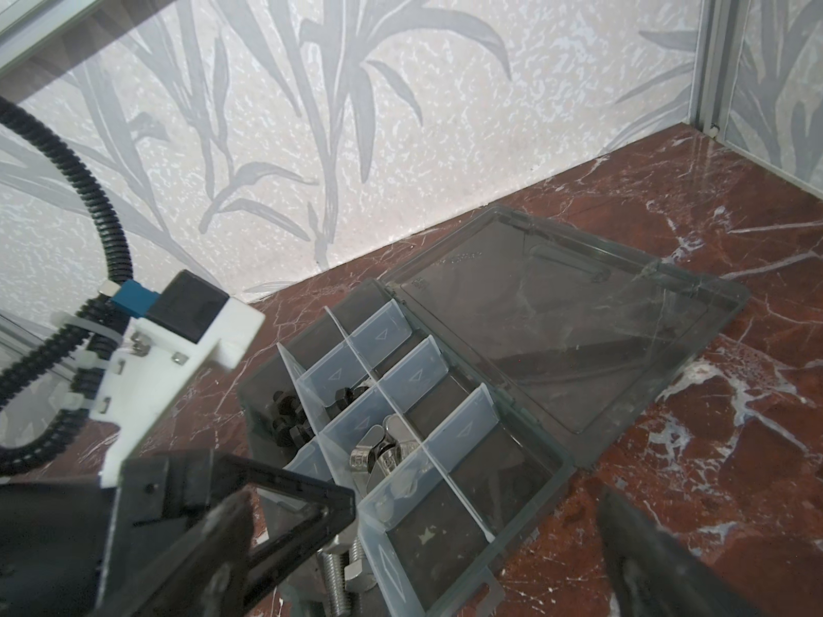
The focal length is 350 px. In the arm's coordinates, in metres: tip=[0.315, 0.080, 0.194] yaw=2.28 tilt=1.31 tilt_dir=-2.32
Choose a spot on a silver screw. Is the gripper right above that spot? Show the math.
Silver screw: pixel (333, 568)
Going straight down, the gripper lands: below the picture
Gap right in the picture: about -0.138 m
Gap up in the picture: about 0.033 m
Picture right, in the arm's axes = (cos(yaw), sin(yaw)) = (cos(2.28), sin(2.28)) = (-0.651, 0.759)
Picture up, in the arm's axes = (-sin(yaw), cos(yaw)) = (-0.759, -0.651)
Move = gap right * picture right + gap up * picture up = -0.138 * (-0.651, 0.759) + 0.033 * (-0.759, -0.651) = (0.065, -0.126) m
Target = tip + move = (0.315, 0.080) + (0.065, -0.126) = (0.380, -0.046) m
Distance to move = sqrt(0.065^2 + (-0.126)^2) = 0.142 m
Lined up (within 0.02 m)? 0.142 >= 0.02, so no
